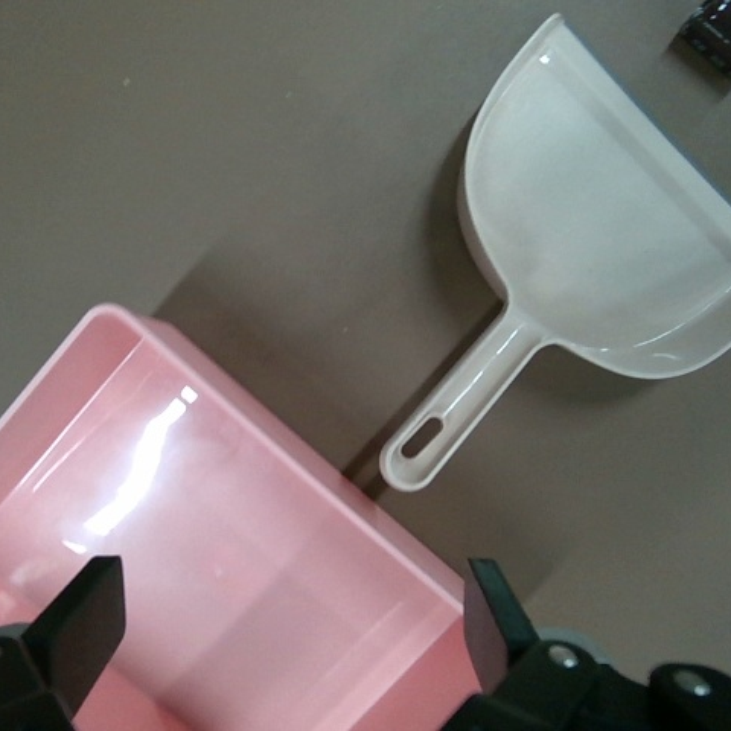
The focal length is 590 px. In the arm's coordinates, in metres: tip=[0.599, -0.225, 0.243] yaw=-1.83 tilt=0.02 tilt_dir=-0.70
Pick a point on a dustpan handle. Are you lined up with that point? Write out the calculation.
Dustpan handle: at (436, 430)
Where the gripper would land: (309, 471)
Error right in the image ≈ 0.074 m
Error up in the image ≈ 0.013 m
Image right, in the arm's axes = (cos(yaw), sin(yaw)) = (cos(-1.83), sin(-1.83)) = (-0.256, -0.967)
Image up, in the arm's axes = (-sin(yaw), cos(yaw)) = (0.967, -0.256)
Move = error right × image right + error up × image up = 0.074 × (-0.256, -0.967) + 0.013 × (0.967, -0.256) = (-0.006, -0.075) m
Goal = tip + move = (0.599, -0.225) + (-0.006, -0.075) = (0.593, -0.300) m
Length of the move = √((-0.006)² + (-0.075)²) = 0.075 m
Lined up (within 0.02 m)? 0.075 ≥ 0.02, so no
